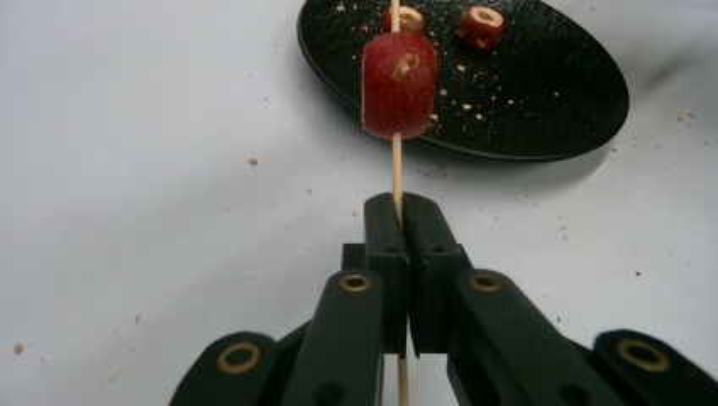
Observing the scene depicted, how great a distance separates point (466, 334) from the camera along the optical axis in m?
0.065

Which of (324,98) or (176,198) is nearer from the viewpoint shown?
(176,198)

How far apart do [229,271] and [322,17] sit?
0.560 feet

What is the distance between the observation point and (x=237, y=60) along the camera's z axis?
0.742ft

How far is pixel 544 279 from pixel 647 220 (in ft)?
0.261

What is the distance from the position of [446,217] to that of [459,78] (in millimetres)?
104

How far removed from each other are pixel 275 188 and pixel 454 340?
11.9 cm

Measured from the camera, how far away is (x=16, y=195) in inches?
6.01

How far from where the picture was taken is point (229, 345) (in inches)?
2.37

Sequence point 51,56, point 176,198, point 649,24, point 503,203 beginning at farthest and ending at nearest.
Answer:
1. point 649,24
2. point 51,56
3. point 503,203
4. point 176,198

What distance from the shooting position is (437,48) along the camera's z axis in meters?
0.249

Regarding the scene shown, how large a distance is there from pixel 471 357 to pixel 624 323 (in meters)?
0.126

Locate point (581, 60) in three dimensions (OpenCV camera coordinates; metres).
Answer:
(0.152, -0.098, 0.249)

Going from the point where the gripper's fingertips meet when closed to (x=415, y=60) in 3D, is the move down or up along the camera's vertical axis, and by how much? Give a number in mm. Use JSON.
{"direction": "up", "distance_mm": 43}

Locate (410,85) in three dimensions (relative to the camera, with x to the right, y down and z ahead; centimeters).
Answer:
(1.3, -2.9, 9.2)

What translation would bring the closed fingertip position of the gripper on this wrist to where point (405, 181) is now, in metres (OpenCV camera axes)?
(0.014, -0.018, 0.072)

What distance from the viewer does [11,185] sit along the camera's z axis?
155mm

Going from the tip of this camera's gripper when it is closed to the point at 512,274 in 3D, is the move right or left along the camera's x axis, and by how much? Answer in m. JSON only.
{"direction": "right", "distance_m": 0.058}

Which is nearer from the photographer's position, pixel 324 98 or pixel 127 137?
pixel 127 137

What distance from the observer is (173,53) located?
0.729 feet

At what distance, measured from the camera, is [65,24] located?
0.226 m

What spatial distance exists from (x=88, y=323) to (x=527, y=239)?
7.15 inches

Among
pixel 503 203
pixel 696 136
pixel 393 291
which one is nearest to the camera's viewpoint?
pixel 393 291

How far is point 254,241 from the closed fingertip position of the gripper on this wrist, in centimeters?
6.8

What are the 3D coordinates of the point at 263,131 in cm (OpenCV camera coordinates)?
(-5.1, -3.8, 19.3)

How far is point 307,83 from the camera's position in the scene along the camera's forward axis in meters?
0.222

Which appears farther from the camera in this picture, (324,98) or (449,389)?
(324,98)
